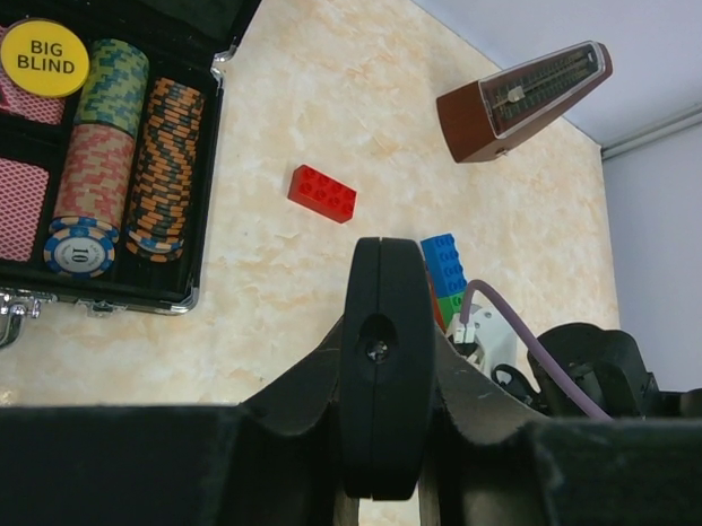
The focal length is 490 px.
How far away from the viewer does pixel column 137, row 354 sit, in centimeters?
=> Roughly 36.3 centimeters.
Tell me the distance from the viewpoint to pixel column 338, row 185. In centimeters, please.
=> Roughly 48.3 centimeters.
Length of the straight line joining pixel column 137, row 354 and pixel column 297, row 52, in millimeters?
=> Roughly 344 millimeters.
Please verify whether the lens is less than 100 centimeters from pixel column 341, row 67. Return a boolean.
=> True
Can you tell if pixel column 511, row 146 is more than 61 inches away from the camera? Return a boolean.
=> False
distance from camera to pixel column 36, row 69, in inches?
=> Roughly 13.3 inches.
